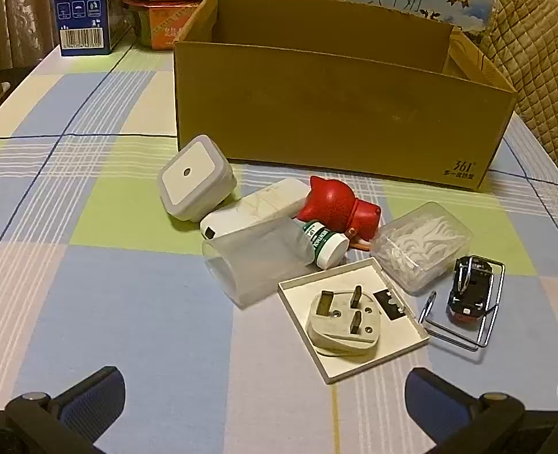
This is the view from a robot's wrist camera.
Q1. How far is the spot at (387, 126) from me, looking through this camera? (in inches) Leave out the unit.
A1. 15.6

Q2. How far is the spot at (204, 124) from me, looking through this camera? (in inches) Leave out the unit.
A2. 15.9

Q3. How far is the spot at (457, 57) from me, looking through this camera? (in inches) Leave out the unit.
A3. 19.5

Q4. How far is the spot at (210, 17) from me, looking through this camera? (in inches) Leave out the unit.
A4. 18.5

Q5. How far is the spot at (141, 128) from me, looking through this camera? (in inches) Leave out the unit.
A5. 18.5

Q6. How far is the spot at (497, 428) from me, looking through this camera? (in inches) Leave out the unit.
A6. 2.9

